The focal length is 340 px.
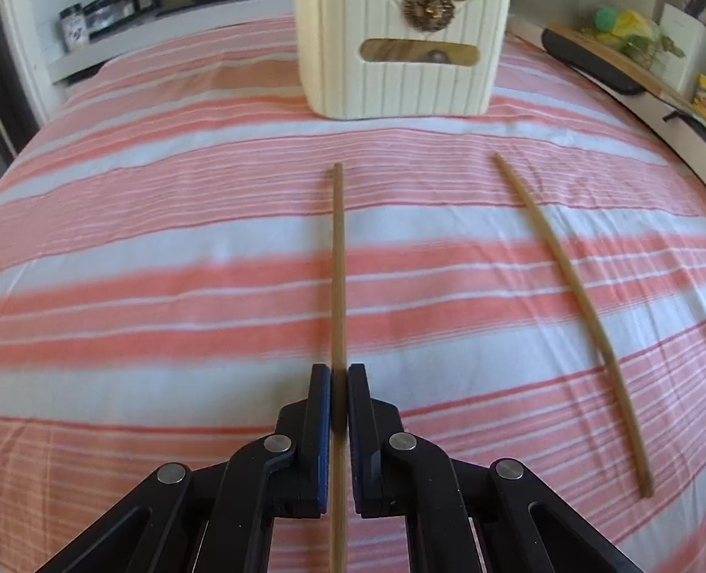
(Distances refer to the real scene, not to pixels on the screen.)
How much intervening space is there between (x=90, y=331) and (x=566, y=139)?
1.274 feet

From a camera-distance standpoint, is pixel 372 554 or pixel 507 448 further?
pixel 507 448

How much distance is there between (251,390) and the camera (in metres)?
0.122

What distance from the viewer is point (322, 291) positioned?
150mm

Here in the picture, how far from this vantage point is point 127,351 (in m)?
0.127

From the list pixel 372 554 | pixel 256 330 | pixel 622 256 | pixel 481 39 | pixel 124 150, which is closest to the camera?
pixel 372 554

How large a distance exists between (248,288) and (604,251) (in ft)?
0.688

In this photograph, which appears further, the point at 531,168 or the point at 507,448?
the point at 531,168

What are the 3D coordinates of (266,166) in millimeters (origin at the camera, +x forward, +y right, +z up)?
(204, -54, 76)

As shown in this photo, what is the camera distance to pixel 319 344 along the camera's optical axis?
135mm

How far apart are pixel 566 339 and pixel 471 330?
5.1 centimetres

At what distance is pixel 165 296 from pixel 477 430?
0.479 ft

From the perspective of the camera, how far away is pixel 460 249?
16.8 centimetres

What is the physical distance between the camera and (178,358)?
127 mm

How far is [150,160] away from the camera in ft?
0.689

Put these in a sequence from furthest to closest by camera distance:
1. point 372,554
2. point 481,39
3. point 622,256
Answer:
point 481,39
point 622,256
point 372,554

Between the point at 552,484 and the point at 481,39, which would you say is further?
the point at 481,39

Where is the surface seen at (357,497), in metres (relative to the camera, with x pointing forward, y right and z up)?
(0.068, 0.002, -0.048)

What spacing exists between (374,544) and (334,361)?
2.73 inches

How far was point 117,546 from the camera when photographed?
4.2 cm

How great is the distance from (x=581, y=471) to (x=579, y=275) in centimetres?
10.6

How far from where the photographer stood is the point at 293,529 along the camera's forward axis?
3.66 inches

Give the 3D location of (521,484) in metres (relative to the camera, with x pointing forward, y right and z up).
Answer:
(0.061, 0.038, -0.044)
